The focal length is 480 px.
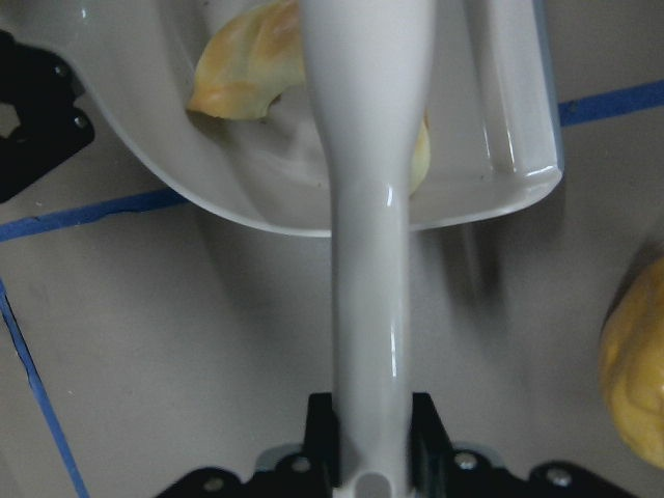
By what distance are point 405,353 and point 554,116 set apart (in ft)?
0.42

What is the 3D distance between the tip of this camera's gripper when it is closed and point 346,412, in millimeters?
37

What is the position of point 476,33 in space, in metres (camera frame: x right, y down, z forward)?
(0.059, -0.089, 0.197)

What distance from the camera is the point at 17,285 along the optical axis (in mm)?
295

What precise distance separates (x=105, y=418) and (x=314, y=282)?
17.8 centimetres

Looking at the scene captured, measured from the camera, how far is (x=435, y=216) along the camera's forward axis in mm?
211

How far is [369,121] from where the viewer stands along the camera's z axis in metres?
0.12

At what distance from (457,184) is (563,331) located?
0.287 ft

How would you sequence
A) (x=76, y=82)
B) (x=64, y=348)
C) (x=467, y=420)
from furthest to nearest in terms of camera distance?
(x=64, y=348) → (x=467, y=420) → (x=76, y=82)

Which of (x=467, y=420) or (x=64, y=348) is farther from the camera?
(x=64, y=348)

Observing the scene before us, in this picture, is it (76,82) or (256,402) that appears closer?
(76,82)

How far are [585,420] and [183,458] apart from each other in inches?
9.30

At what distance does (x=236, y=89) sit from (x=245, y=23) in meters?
0.02

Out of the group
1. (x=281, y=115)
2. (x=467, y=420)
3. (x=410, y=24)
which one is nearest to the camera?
(x=410, y=24)

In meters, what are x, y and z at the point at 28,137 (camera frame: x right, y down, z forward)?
(-0.104, -0.039, 0.163)

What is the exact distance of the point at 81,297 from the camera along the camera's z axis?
0.29 m

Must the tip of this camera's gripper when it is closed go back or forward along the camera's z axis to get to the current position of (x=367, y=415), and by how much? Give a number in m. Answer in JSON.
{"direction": "back", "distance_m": 0.034}

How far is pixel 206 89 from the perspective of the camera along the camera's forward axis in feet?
0.64

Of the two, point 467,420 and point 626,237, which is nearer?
point 626,237

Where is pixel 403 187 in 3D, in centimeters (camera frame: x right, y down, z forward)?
(1.9, -1.7, 12.8)

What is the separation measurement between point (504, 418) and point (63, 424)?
28.1cm

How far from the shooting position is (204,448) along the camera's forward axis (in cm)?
30.0

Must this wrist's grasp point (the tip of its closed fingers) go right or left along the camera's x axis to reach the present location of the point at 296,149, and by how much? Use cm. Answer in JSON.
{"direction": "left", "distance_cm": 2.8}

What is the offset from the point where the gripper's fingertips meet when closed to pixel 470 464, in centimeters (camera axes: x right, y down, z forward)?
(1.9, -0.8, -4.9)

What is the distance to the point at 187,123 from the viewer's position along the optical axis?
0.22m

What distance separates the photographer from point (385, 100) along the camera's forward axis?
0.399 ft

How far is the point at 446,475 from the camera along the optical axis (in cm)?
11.0
